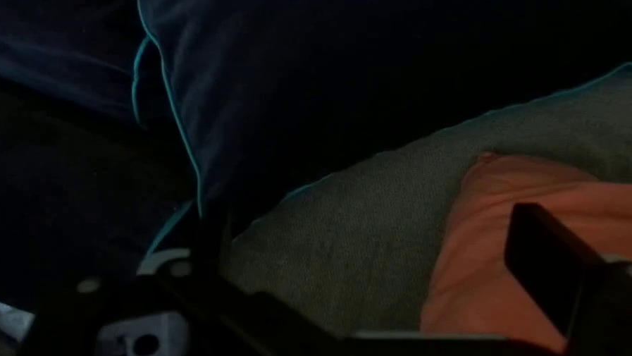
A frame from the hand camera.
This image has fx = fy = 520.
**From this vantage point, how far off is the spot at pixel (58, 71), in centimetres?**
about 41.5 centimetres

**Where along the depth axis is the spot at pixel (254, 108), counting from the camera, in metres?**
about 0.366 metres

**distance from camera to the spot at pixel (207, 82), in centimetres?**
about 37.0 centimetres

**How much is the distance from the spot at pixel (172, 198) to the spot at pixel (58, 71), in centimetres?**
about 15.2 centimetres

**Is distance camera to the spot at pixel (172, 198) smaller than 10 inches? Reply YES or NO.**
NO

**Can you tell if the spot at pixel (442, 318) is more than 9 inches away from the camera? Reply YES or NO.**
YES

